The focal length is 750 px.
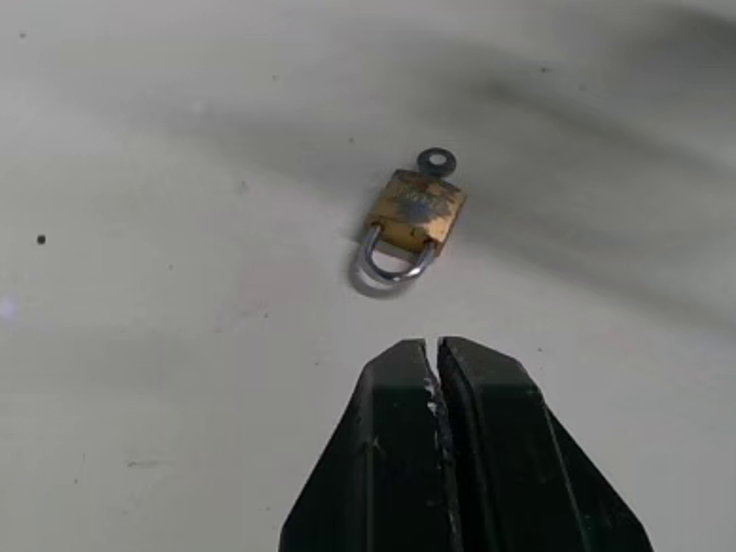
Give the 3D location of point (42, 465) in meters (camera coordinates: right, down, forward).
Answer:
(-0.075, 0.044, 0.169)

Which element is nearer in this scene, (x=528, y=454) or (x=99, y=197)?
(x=528, y=454)

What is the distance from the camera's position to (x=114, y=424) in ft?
0.578

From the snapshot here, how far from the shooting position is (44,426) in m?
0.175

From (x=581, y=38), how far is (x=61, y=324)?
0.709 ft

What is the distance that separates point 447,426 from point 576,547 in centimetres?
1.9

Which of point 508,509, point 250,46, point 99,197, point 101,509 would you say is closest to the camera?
point 508,509

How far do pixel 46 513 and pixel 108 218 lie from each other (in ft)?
0.289

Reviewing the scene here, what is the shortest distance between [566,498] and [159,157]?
0.195 metres

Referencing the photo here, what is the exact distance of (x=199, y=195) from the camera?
0.737 ft

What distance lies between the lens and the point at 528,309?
0.208 m

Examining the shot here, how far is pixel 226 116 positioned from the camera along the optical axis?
0.248 meters

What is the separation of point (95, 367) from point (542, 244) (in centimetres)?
12.9

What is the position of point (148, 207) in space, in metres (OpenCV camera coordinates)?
(-0.064, -0.020, 0.220)

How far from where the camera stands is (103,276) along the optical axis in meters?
0.203

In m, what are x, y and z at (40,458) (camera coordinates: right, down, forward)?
(-0.076, 0.042, 0.170)

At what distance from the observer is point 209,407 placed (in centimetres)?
18.1

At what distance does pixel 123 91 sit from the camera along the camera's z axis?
0.830 feet

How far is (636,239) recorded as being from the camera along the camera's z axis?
0.227 m

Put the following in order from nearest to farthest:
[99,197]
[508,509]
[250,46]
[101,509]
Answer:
1. [508,509]
2. [101,509]
3. [99,197]
4. [250,46]

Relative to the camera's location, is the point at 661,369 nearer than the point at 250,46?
Yes

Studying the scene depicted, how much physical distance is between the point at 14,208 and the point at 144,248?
42 mm

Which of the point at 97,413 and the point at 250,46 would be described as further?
the point at 250,46
